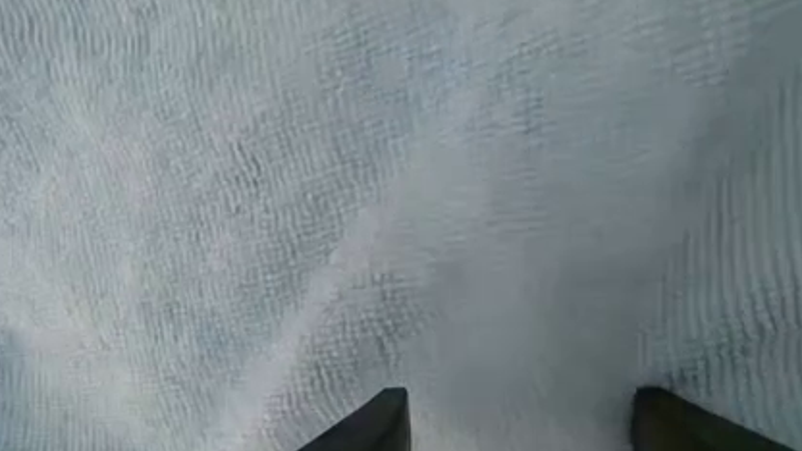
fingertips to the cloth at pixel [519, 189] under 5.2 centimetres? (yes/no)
yes
